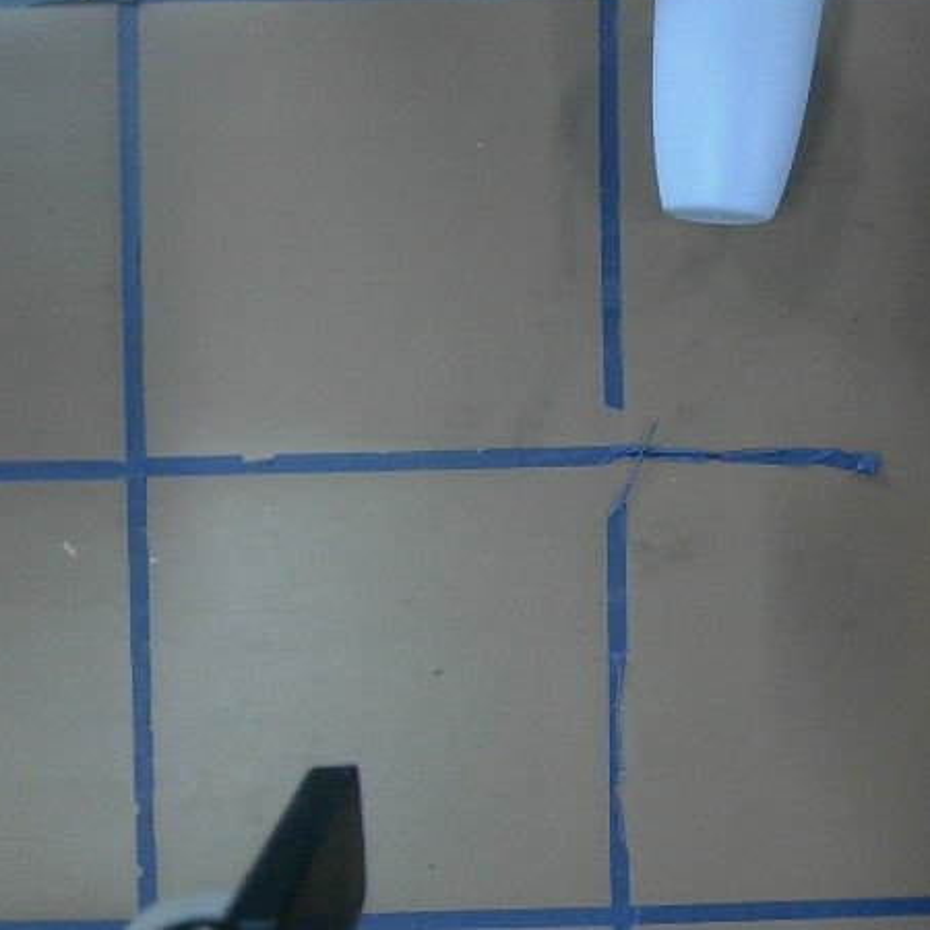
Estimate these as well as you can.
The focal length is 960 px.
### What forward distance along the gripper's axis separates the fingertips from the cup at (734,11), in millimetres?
273mm

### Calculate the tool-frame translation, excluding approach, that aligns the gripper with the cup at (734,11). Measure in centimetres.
Right by 5.1cm / up by 21.2cm

